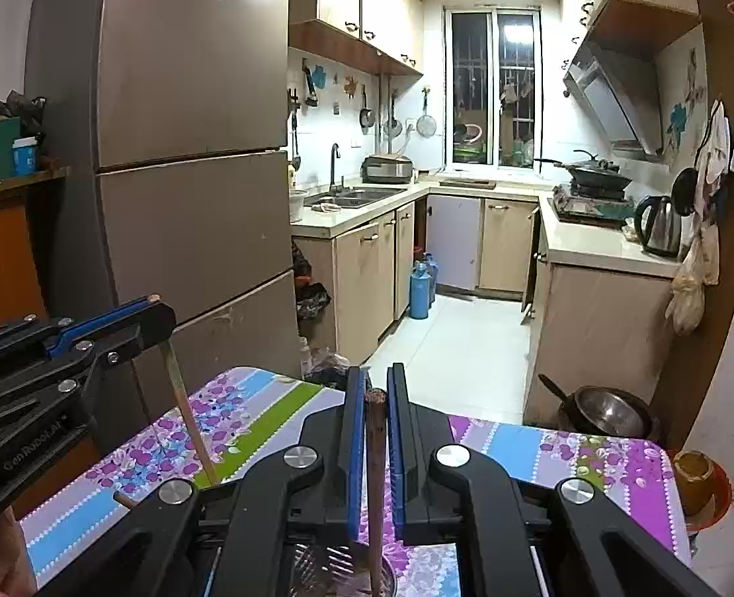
Let me know the depth of the point at column 268, row 347.
3.6 feet

How far is the point at column 437, row 272 from where the picture was taken?
8.9 feet

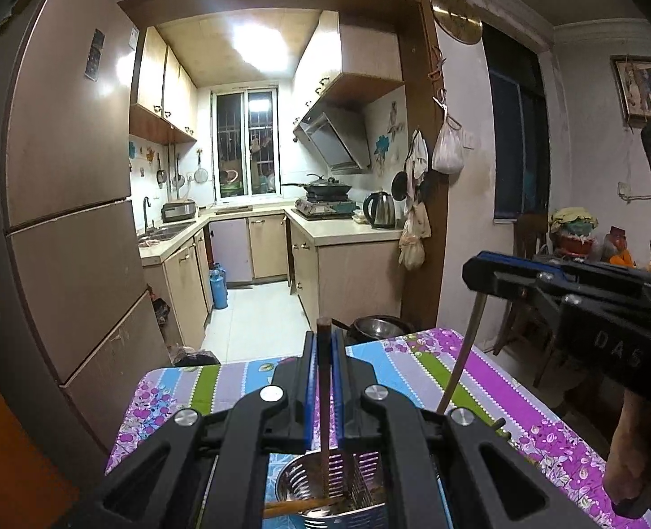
Let me know the depth of the point at column 288, row 264.
9.0 feet

How far is the point at column 556, row 214 from where the picture was taken?
4.5 feet

